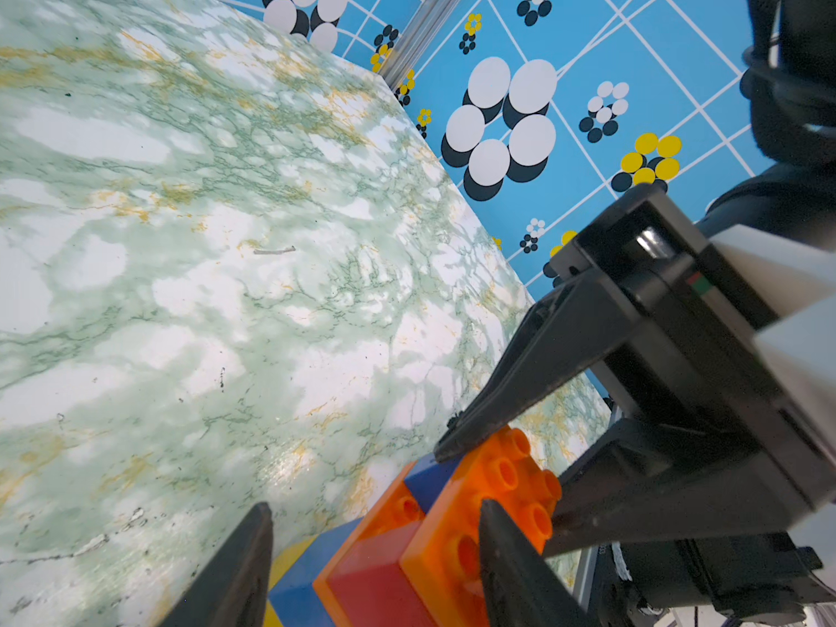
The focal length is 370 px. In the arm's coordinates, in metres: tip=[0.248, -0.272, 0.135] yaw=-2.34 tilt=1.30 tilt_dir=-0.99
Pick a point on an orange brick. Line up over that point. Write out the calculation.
Orange brick: at (451, 544)
Where the gripper would land: (202, 589)
Gap right in the picture ≈ 0.024 m
Gap up in the picture ≈ -0.003 m
Picture right, in the arm's axes = (cos(yaw), sin(yaw)) = (cos(-2.34), sin(-2.34)) = (-0.696, -0.718)
Picture up, in the arm's axes = (-sin(yaw), cos(yaw)) = (0.718, -0.696)
Move = gap right × picture right + gap up × picture up = 0.024 × (-0.696, -0.718) + (-0.003) × (0.718, -0.696) = (-0.019, -0.015) m
Goal = tip + move = (0.248, -0.272) + (-0.019, -0.015) = (0.229, -0.287) m
Distance to move = √((-0.019)² + (-0.015)²) = 0.024 m
Lined up before moving (within 0.02 m)? 0.024 ≥ 0.02, so no
